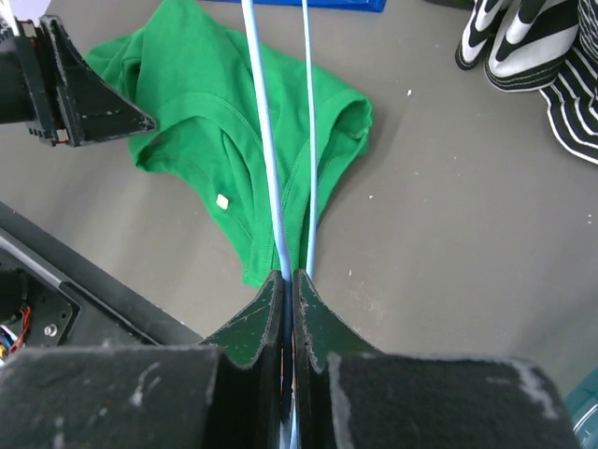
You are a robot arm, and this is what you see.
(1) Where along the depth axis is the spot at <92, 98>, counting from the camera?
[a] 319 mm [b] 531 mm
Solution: [a] 319 mm
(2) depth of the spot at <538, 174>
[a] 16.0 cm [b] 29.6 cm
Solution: [b] 29.6 cm
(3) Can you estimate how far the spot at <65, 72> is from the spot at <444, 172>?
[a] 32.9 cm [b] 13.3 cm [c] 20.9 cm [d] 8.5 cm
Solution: [a] 32.9 cm
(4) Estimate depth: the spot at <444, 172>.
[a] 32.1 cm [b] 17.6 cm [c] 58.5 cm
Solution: [a] 32.1 cm
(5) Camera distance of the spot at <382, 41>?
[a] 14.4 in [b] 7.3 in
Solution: [a] 14.4 in
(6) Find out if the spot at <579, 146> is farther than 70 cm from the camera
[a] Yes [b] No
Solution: [b] No
